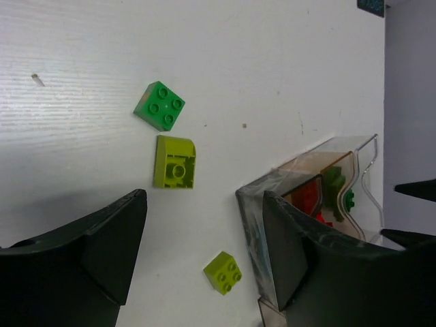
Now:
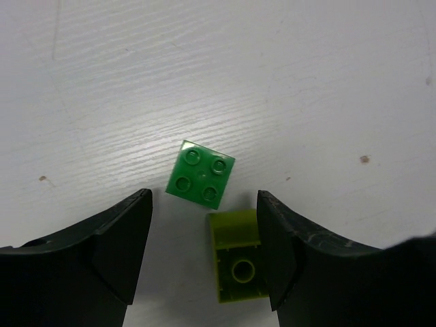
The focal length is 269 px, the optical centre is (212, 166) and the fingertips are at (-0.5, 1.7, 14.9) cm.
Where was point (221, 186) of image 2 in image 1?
[176, 116]
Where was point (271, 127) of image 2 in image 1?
[202, 91]
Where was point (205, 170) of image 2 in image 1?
[169, 104]
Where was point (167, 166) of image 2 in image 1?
[135, 96]
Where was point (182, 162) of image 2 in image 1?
[155, 94]
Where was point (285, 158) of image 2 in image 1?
[205, 112]
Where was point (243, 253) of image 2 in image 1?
[180, 161]
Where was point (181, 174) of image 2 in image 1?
[153, 102]
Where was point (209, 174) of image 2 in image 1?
[171, 106]
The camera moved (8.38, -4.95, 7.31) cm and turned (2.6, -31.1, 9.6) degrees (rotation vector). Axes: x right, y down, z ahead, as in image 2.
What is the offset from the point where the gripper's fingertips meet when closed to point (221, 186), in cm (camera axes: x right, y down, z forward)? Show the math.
In image 1: (176, 116)
Lens distortion: small
Without the rotation = (176, 116) rotated by (-2.6, 31.1, -9.6) degrees = (320, 120)
Parallax in x = 320 − 221 = 99 px
Pixels from centre = 320 − 212 = 108 px
Depth = (focal length × move right − pixels from centre × move ahead) / parallax = (269 × 8.38 − 108 × 7.31) / 99 = (2254.22 − 789.48) / 99 = 1464.74 / 99 = 14.8 cm
Right of the camera = (x − centre x) × depth / focal length = (221 − 212) × 14.8 / 269 = 0.5 cm
Down from the camera = (y − centre y) × depth / focal length = (186 − 166) × 14.8 / 269 = 1.1 cm
From the fingertips = (right, down, depth) − fingertips = (0.5, 1.1, 14.8) − (-0.5, 1.7, 14.9) = (1.0, -0.6, -0.1) cm
Is that point where the fingertips would close? yes
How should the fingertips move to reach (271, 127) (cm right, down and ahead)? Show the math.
In image 1: (202, 91)
Lens distortion: small
Without the rotation = (202, 91) rotated by (-2.6, 31.1, -9.6) degrees = (345, 85)
Parallax in x = 345 − 271 = 74 px
Pixels from centre = 345 − 212 = 133 px
Depth = (focal length × move right − pixels from centre × move ahead) / parallax = (269 × 8.38 − 133 × 7.31) / 74 = (2254.22 − 972.23) / 74 = 1281.99 / 74 = 17.3 cm
Right of the camera = (x − centre x) × depth / focal length = (271 − 212) × 17.3 / 269 = 3.8 cm
Down from the camera = (y − centre y) × depth / focal length = (127 − 166) × 17.3 / 269 = -2.5 cm
From the fingertips = (right, down, depth) − fingertips = (3.8, -2.5, 17.3) − (-0.5, 1.7, 14.9) = (4.3, -4.2, 2.4) cm
Is that point where the fingertips would close? no
